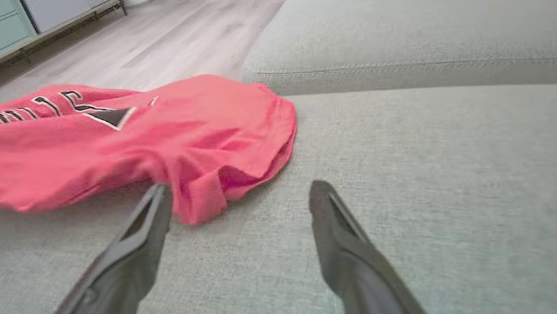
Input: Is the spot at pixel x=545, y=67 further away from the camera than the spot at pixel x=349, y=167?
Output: yes
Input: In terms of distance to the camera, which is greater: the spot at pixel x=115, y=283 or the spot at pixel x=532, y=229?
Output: the spot at pixel x=532, y=229
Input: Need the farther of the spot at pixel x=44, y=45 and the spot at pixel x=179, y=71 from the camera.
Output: the spot at pixel x=44, y=45
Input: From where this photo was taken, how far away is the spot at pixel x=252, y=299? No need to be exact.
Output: roughly 152 millimeters
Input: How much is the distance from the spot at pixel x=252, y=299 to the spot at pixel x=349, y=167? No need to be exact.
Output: roughly 104 millimeters
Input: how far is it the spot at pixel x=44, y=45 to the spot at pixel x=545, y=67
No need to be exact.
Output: roughly 2941 millimeters
